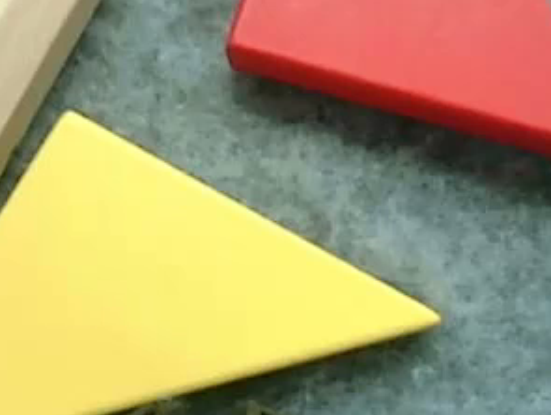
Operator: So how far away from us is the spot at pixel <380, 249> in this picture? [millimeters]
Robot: 138 millimeters
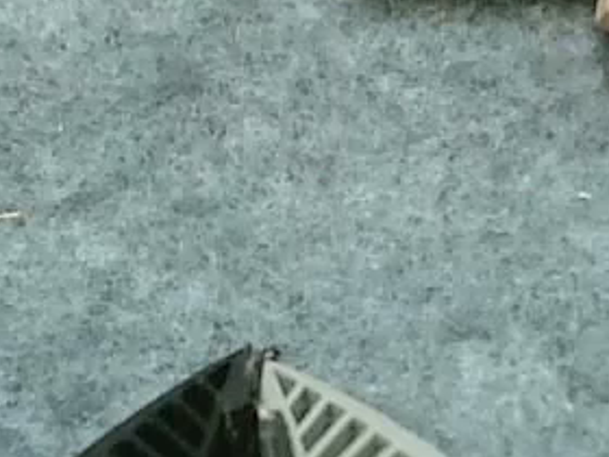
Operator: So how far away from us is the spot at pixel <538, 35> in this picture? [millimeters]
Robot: 132 millimeters
